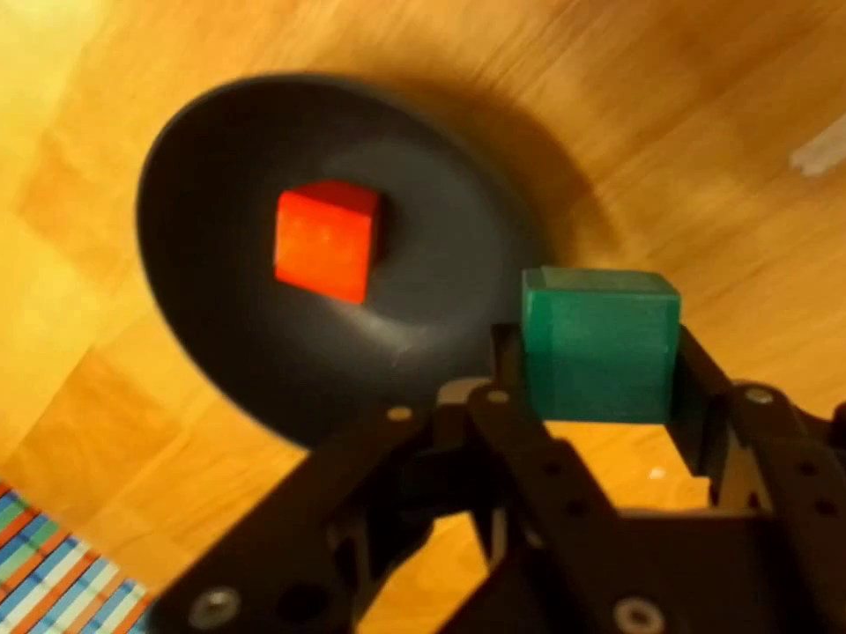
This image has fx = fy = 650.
If the camera were centred on the green cube seen at (602, 334) and should pan to centre the red cube seen at (322, 246), which pan direction would be an error, right or left?
(A) left
(B) right
B
When painting this scene from back to front, would the red cube seen at (322, 246) be painted after the green cube seen at (602, 334)?
(A) yes
(B) no
B
If the red cube seen at (322, 246) and the green cube seen at (602, 334) were slid sideways until both sat on one line of sight from the camera, which would be hidden behind the other, the red cube seen at (322, 246) or the green cube seen at (602, 334)?
(A) the green cube
(B) the red cube
B
